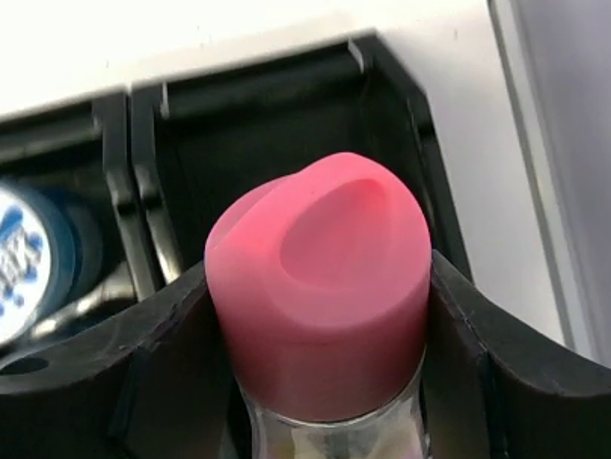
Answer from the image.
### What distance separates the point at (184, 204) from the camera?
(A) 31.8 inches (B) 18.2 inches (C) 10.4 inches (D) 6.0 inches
C

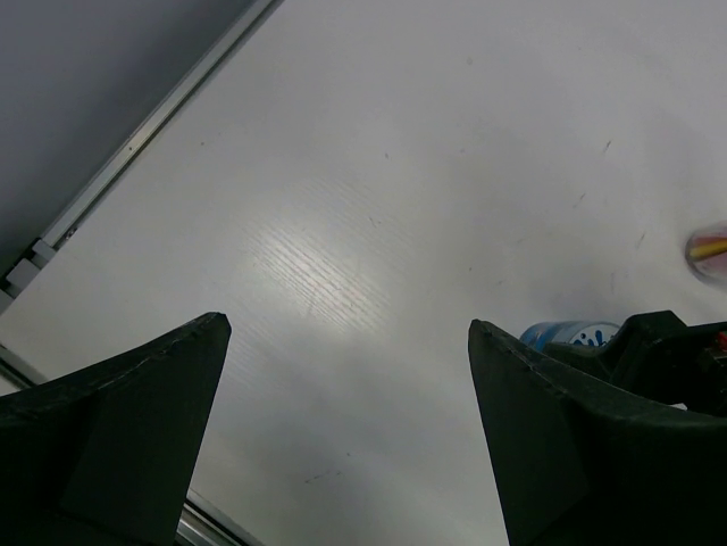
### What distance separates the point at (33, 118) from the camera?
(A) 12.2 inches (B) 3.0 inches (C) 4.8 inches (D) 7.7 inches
A

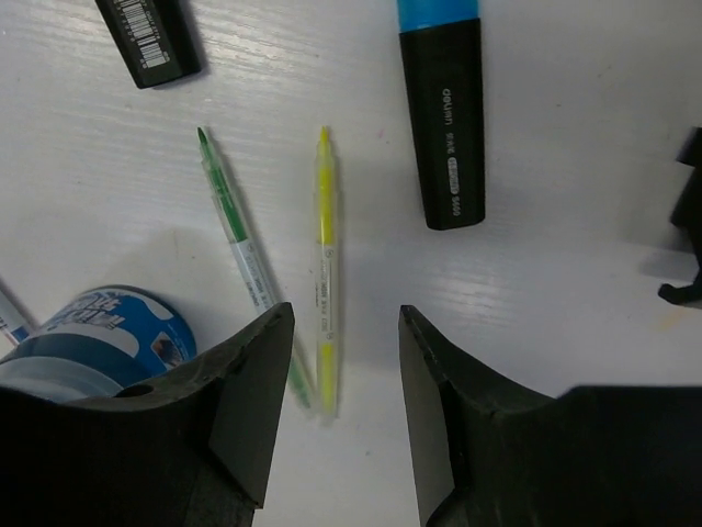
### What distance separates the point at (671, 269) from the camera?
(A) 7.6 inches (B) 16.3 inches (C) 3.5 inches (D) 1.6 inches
A

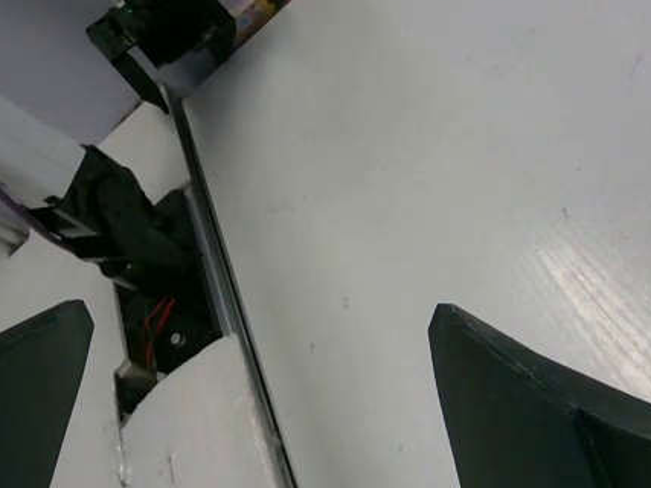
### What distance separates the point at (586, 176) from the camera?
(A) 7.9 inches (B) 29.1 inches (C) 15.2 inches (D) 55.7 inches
C

